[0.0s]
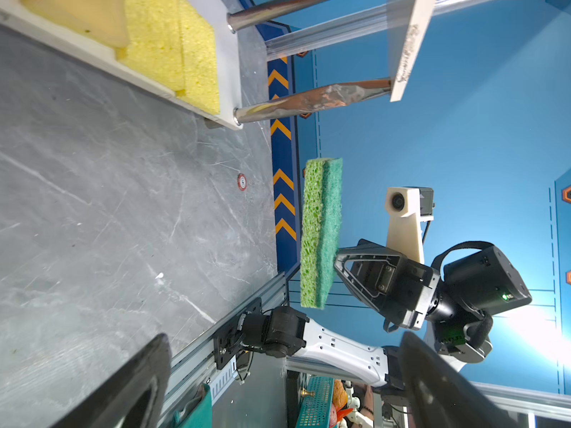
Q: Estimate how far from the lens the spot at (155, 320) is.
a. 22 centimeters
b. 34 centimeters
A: b.
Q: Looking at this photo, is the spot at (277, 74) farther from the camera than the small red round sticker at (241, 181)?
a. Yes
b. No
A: a.
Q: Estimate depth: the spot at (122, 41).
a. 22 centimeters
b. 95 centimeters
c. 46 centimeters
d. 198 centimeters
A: a.
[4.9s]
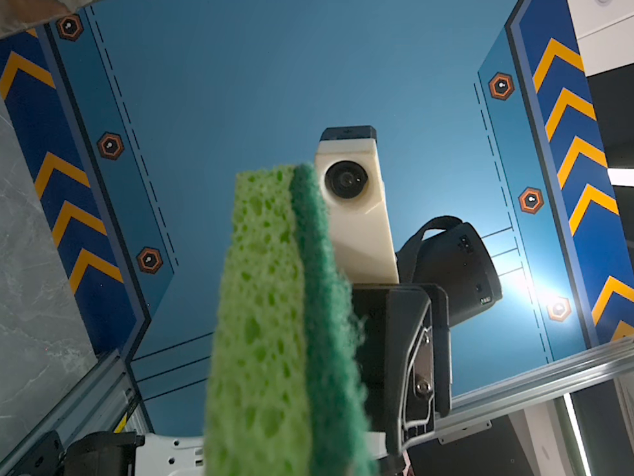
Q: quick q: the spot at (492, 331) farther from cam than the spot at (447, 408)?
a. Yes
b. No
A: a.
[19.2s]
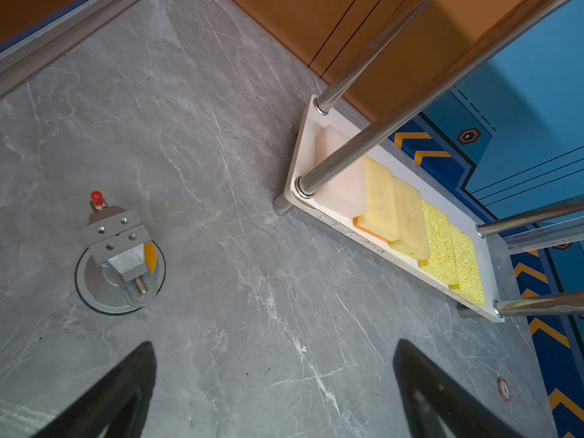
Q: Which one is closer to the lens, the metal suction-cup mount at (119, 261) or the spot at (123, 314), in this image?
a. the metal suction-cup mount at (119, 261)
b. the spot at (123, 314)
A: a.
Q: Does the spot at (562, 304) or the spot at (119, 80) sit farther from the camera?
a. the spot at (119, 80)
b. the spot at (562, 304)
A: b.
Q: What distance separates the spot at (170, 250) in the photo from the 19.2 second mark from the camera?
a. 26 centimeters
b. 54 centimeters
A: a.
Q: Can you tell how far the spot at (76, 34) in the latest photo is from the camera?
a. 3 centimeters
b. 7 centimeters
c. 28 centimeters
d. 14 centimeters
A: c.
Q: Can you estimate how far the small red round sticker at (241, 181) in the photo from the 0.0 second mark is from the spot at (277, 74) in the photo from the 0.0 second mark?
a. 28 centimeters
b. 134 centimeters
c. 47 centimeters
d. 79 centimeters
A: c.
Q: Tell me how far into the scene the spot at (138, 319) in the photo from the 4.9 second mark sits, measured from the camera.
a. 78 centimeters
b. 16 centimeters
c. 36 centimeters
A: a.
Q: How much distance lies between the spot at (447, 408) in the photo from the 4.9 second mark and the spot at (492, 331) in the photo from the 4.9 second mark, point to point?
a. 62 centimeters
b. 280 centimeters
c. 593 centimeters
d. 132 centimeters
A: a.
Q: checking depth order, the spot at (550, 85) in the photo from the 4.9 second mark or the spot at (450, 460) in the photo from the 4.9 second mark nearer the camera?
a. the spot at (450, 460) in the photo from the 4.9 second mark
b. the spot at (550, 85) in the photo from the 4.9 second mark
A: b.
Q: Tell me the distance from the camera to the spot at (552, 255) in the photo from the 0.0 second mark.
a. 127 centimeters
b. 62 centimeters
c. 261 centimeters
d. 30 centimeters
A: b.
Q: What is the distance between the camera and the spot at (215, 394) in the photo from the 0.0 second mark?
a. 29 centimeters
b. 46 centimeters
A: b.
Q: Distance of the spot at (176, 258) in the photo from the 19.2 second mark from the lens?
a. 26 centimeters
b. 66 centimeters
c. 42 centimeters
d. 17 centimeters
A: a.
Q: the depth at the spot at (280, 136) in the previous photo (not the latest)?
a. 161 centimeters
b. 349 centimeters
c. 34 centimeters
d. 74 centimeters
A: d.
